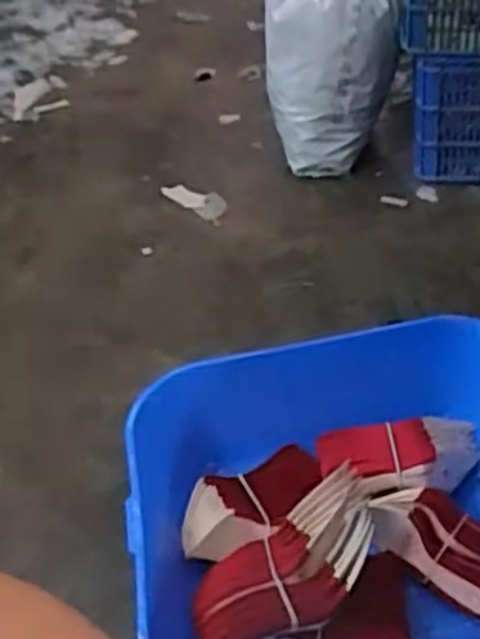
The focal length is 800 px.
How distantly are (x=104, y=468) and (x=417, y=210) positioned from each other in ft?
2.837

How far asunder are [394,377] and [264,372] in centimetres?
20.0

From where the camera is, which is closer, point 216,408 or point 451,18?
point 216,408

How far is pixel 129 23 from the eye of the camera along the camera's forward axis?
8.927 ft

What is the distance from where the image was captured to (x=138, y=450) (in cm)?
116.7

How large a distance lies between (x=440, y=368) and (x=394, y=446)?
140 mm

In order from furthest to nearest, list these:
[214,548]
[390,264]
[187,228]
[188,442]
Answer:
1. [187,228]
2. [390,264]
3. [188,442]
4. [214,548]

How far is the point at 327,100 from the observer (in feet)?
5.802

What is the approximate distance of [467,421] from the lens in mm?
1212

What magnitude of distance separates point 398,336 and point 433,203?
61.3cm

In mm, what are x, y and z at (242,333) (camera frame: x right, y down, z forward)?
(6, 26, 1472)

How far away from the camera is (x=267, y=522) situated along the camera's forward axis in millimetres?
1146

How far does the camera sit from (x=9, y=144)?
86.90 inches

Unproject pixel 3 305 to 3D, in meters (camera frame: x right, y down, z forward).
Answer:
(-0.450, -0.028, 1.605)

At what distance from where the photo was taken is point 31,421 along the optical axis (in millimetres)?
1487

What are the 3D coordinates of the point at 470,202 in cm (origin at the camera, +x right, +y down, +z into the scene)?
(50.8, -25.9, 172.3)

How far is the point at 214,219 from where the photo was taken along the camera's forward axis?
71.74 inches

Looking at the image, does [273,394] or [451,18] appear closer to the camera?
[273,394]

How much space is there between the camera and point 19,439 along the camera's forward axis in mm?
1488

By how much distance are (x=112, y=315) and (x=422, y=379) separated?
1.952 ft

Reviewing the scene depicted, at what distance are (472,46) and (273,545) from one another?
1.110 m

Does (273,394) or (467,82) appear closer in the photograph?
(273,394)

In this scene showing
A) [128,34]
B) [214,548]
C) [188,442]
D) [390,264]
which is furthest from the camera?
[128,34]
